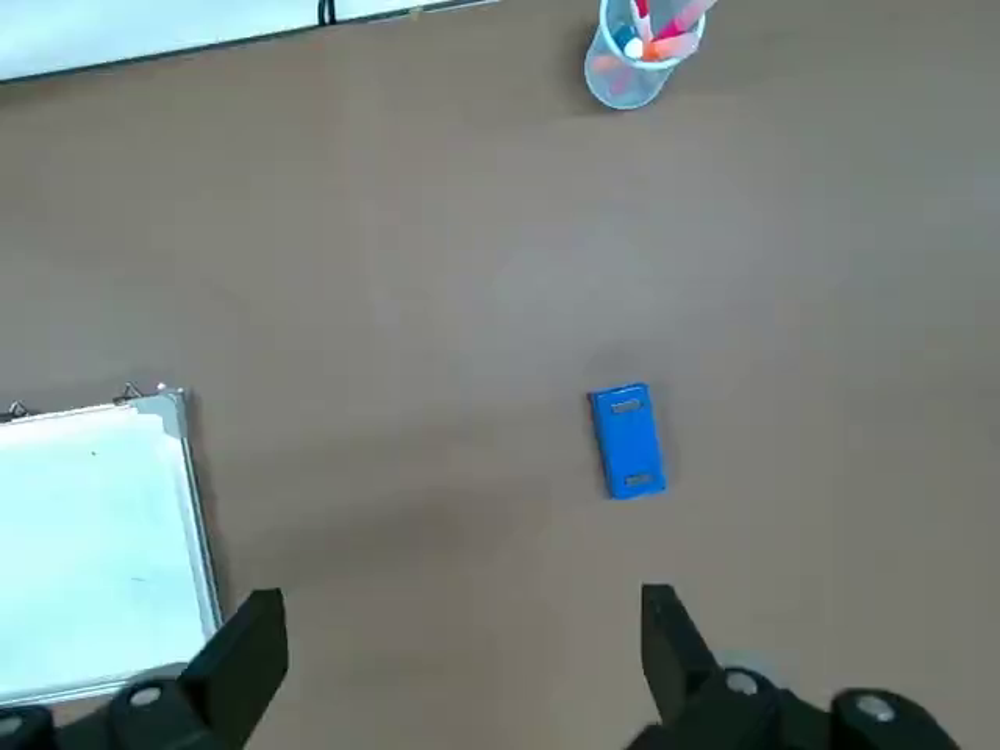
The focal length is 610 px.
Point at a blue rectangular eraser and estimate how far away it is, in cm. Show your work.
Pixel: (622, 410)
Edges: (617, 386), (639, 494)
Span in the image = √((639 - 617)² + (494 - 386)²) = 110 px
True span ≈ 10.8 cm
Depth = focal length × true span / span in the image = 610 × 10.8 / 110 = 59.9 cm
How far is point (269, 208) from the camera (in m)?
0.604
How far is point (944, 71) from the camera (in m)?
0.600
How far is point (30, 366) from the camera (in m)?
0.611
